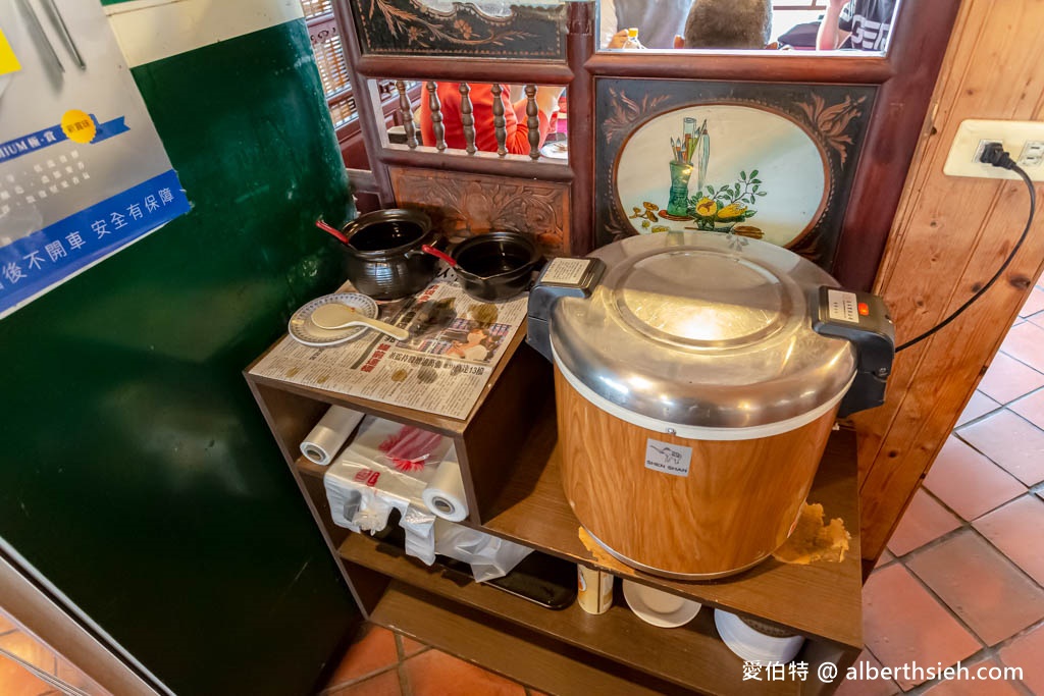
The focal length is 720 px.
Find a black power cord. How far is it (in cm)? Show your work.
Pixel: (1002, 162)
Edge pixels: (904, 350), (1016, 166)
Size in the image = √((1016 - 904)² + (350 - 166)²) = 215 px
True size ≈ 31.0 cm
Depth = focal length · true size / size in the image = 720 · 31.0 / 215 = 103.8 cm
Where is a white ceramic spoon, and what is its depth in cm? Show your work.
Pixel: (352, 319)
Edge pixels: (312, 312), (408, 333)
Size in the image = √((408 - 312)² + (333 - 312)²) = 98 px
True size ≈ 17.8 cm
Depth = focal length · true size / size in the image = 720 · 17.8 / 98 = 130.8 cm
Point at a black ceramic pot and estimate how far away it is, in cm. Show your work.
Pixel: (389, 253)
Edge pixels: (371, 297), (409, 210)
Size in the image = √((409 - 371)² + (297 - 210)²) = 95 px
True size ≈ 17.7 cm
Depth = focal length · true size / size in the image = 720 · 17.7 / 95 = 134.1 cm
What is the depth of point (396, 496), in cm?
130.6
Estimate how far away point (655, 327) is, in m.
0.960
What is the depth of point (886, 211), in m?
1.139
